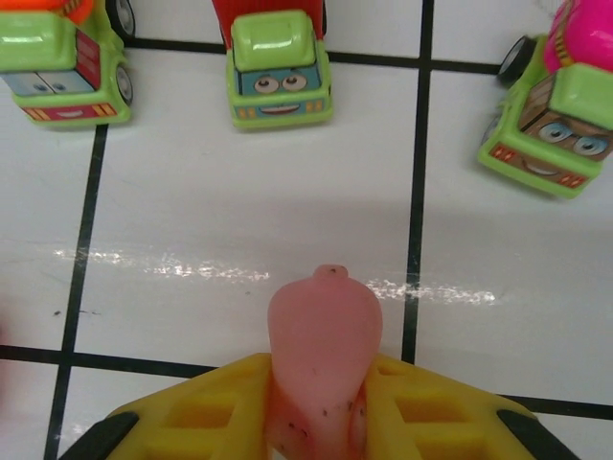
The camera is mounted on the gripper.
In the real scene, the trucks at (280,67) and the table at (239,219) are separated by 4.5 cm, point to point.
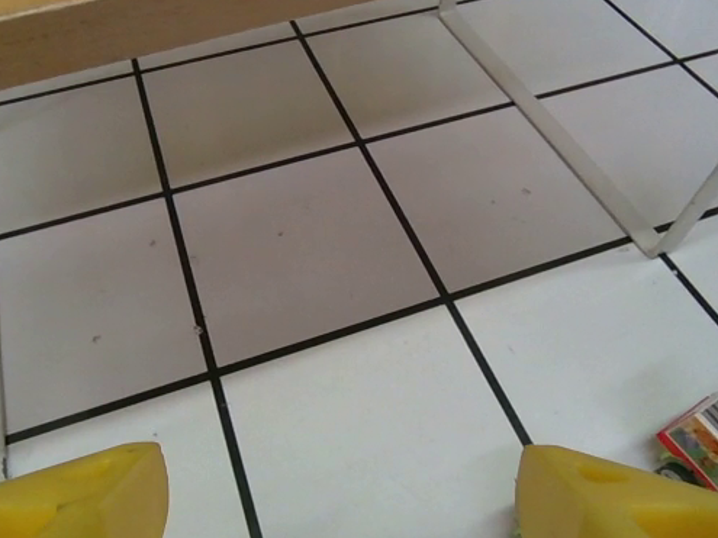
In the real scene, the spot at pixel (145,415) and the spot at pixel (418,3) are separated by 30.1 cm, point to point.
